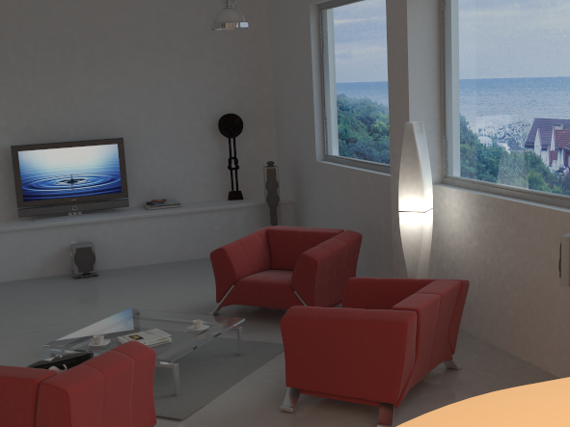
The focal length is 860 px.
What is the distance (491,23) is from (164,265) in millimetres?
5334

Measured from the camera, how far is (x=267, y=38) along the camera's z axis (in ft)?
37.3

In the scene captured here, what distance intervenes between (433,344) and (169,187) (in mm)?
6116

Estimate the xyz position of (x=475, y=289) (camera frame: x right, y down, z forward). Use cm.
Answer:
(157, 63, 705)

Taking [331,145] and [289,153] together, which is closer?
[331,145]

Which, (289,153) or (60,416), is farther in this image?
(289,153)

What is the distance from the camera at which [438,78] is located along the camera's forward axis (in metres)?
7.48

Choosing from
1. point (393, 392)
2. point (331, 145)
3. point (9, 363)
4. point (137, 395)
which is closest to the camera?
point (137, 395)

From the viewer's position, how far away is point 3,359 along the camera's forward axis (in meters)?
7.12

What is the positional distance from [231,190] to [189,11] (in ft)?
7.71

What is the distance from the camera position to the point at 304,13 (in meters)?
10.1

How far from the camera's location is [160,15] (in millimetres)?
10881

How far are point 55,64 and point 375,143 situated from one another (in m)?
4.24

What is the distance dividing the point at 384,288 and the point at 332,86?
13.5ft

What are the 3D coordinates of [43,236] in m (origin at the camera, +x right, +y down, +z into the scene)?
(-2.88, 0.28, 10.16)

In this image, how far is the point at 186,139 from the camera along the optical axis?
1119 cm

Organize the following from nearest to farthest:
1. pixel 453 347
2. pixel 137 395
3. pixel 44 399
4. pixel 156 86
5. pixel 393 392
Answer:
pixel 44 399, pixel 137 395, pixel 393 392, pixel 453 347, pixel 156 86

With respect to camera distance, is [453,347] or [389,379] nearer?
[389,379]

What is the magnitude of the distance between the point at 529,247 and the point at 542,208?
1.10 feet

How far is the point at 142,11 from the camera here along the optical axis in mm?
10797

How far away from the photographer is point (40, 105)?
34.6 feet

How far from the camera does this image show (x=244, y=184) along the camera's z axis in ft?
37.8

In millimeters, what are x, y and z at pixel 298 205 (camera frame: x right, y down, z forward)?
(171, -97, 10975)
